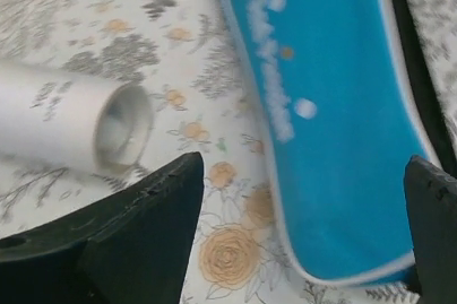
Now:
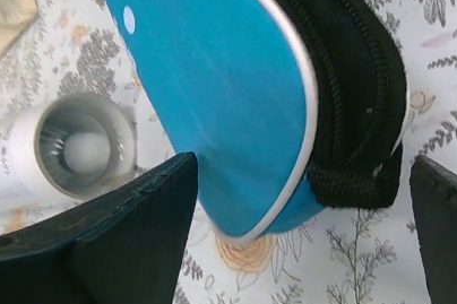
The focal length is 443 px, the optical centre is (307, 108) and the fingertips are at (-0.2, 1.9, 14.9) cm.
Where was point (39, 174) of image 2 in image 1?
[88, 137]
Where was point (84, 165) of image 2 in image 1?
[105, 144]
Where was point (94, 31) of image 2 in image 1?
[136, 34]
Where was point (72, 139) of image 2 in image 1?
[108, 119]
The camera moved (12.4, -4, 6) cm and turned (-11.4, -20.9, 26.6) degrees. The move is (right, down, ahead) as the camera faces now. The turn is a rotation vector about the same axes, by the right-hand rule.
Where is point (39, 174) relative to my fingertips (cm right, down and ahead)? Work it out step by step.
Same point in image 1: (88, 137)
Lens distortion: small
Corrected for the turn = (88, 137) rotated by (11.4, 20.9, -26.6) degrees = (274, 103)
Shift in x = 274 - 39 = 235 px
Pixels from centre = 274 - 307 = -33 px
Depth = (focal length * move right - pixels from centre * move ahead) / shift = (443 * 12.4 - (-33) * 6) / 235 = (5493.2 - (-198)) / 235 = 5691.2 / 235 = 24.2 cm
Right of the camera ≈ -14.8 cm
Down from the camera ≈ 3.7 cm
Offset = (right, down, depth) - fingertips = (-14.8, 3.7, 24.2) - (-0.2, 1.9, 14.9) = (-14.6, 1.8, 9.3) cm
Is that point where the fingertips would close? no
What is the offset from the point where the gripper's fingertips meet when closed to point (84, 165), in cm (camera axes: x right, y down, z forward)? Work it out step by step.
Same point in image 1: (105, 144)
Lens distortion: small
Corrected for the turn = (105, 144) rotated by (11.4, 20.9, -26.6) degrees = (289, 102)
Shift in x = 289 - 84 = 205 px
Pixels from centre = 289 - 307 = -18 px
Depth = (focal length * move right - pixels from centre * move ahead) / shift = (443 * 12.4 - (-18) * 6) / 205 = (5493.2 - (-108)) / 205 = 5601.2 / 205 = 27.3 cm
Right of the camera ≈ -13.9 cm
Down from the camera ≈ 3.6 cm
Offset = (right, down, depth) - fingertips = (-13.9, 3.6, 27.3) - (-0.2, 1.9, 14.9) = (-13.7, 1.7, 12.4) cm
Is that point where the fingertips would close? no
